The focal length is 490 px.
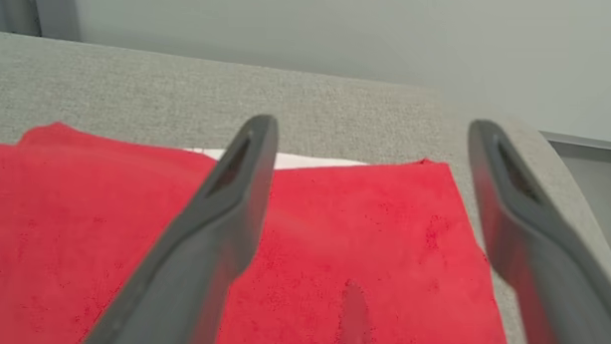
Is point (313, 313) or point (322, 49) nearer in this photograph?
point (313, 313)

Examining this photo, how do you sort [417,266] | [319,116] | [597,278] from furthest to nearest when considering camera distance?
[319,116] → [417,266] → [597,278]

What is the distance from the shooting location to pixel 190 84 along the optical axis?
0.32m

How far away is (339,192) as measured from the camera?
0.23m

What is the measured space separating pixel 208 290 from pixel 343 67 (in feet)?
2.00

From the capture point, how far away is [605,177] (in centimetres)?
78.0

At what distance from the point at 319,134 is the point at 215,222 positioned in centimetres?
22.7

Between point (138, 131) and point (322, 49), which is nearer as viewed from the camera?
point (138, 131)

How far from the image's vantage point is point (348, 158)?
0.30 metres

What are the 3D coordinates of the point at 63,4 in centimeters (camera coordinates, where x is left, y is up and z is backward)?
(27.8, 19.4, -58.1)

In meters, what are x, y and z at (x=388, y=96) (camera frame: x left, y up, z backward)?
(-0.061, 0.056, -0.354)

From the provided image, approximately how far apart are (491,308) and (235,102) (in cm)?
19.1

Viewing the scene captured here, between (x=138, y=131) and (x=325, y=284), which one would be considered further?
(x=138, y=131)

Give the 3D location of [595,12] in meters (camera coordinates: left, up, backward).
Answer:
(-0.388, 0.211, -0.588)

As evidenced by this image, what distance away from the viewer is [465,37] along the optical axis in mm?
623

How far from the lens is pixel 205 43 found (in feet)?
2.09

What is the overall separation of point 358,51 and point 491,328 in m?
0.49

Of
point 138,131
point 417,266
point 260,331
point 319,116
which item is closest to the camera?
point 260,331

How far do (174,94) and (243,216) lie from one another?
23.8cm

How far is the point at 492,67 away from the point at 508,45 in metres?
0.04

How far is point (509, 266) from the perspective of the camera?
0.08 meters

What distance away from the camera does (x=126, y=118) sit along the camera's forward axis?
0.935ft

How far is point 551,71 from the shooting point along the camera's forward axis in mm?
669
